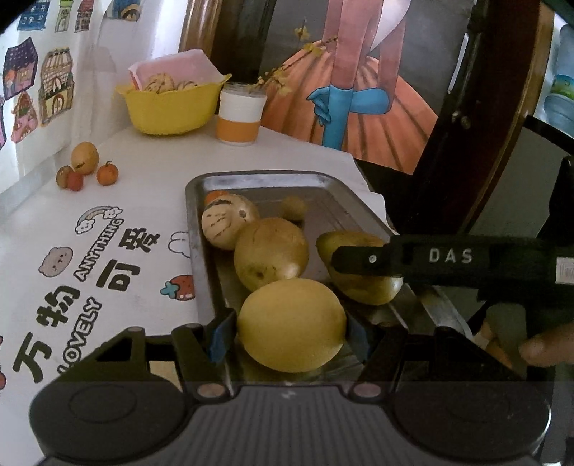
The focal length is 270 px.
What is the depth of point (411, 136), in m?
0.769
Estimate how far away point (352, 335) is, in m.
0.117
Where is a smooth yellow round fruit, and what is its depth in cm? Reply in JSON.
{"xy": [291, 324], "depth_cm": 12.1}
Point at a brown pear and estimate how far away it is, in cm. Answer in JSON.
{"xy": [271, 252], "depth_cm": 17.5}
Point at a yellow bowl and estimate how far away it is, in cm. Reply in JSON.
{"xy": [169, 107], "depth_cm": 35.1}
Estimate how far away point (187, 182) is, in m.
0.308
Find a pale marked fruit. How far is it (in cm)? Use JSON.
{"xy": [227, 223], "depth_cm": 20.6}
